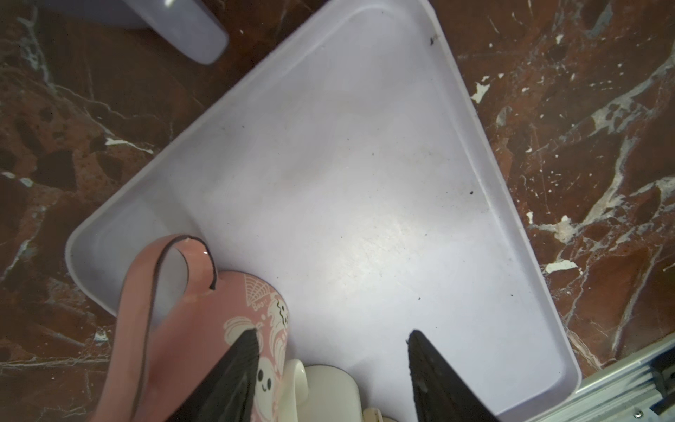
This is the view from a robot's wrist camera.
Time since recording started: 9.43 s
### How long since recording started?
9.43 s

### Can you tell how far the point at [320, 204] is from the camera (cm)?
16 centimeters

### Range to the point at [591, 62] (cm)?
15 centimeters

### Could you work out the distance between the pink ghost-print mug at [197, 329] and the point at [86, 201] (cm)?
12 centimeters

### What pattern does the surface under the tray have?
Marble-like, with pale veins

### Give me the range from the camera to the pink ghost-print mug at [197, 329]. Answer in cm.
12 centimeters

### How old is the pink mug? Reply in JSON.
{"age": null, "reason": "can't tell from the photo"}

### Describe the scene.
A pale tray lies on a reddish-brown, marble-look surface, with a pink mug and a cream-coloured item at its lower edge. Two dark gripper fingers reach in from the bottom, and part of a greyish-purple object shows at the top left.

